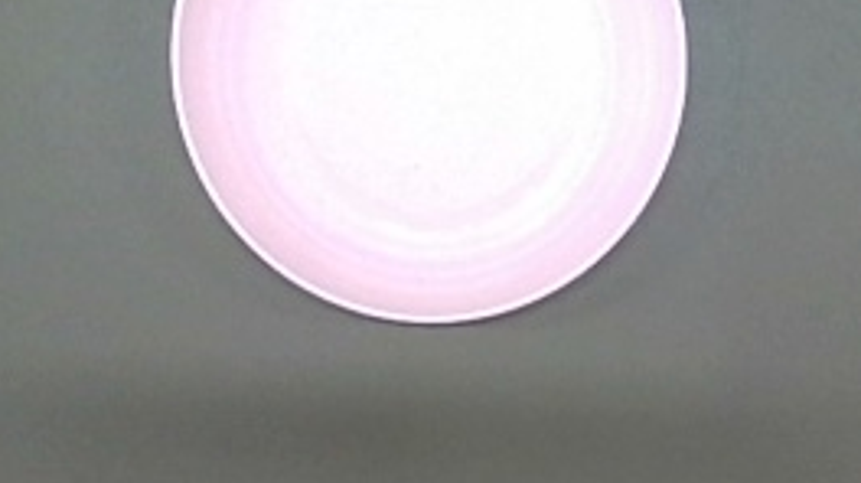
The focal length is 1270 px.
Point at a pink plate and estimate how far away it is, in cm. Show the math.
Position in the image: (432, 40)
Endpoints: (171, 58), (683, 58)
Apparent size = 683 - 171 = 512 px
Physical size ≈ 19.7 cm
Distance = focal length * physical size / apparent size = 1270 * 19.7 / 512 = 48.9 cm
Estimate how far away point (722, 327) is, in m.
0.529
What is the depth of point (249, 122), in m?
0.499
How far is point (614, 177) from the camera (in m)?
0.502
